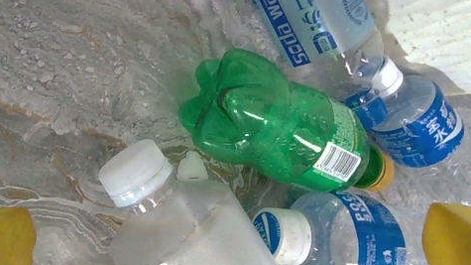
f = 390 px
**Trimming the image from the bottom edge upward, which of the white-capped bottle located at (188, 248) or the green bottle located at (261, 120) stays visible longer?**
The green bottle

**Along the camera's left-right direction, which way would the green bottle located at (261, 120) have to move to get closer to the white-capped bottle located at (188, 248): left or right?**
Left

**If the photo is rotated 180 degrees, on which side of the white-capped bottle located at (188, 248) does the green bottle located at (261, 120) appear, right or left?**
Left

